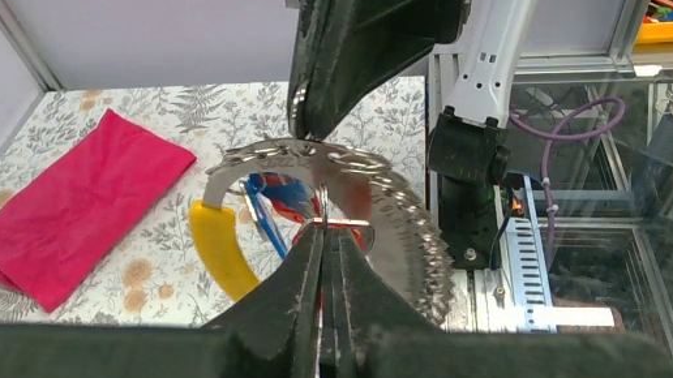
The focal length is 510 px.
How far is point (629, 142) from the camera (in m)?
0.687
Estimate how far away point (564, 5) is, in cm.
77.3
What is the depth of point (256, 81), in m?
0.941
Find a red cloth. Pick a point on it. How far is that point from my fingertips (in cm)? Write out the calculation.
Where the fingertips would meet: pixel (320, 237), depth: about 14.9 cm
Red cloth: pixel (38, 248), depth: about 66.5 cm
Forward = object depth - fingertip depth = 66.5 - 14.9 = 51.6 cm
Right of the fingertips: about -38.6 cm
Down from the fingertips: about 8.0 cm
Distance = sqrt(forward^2 + right^2 + down^2) = sqrt(51.6^2 + (-38.6)^2 + 8.0^2) = 64.9 cm
